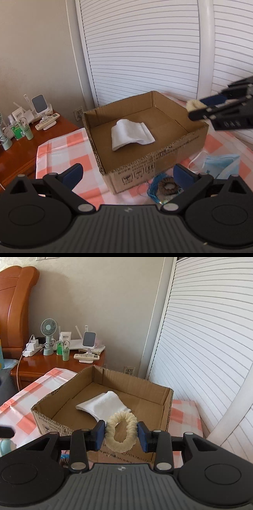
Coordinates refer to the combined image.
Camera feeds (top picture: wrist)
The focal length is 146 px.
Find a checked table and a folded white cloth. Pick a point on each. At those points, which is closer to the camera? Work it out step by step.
Checked table: at (61, 147), depth ≈ 41.1 cm
Folded white cloth: at (129, 134), depth ≈ 36.4 cm
Comparison: 36.4 < 41.1
Closer to the camera: folded white cloth
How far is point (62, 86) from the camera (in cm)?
86.9
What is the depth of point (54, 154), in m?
0.39
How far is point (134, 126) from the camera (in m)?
0.41
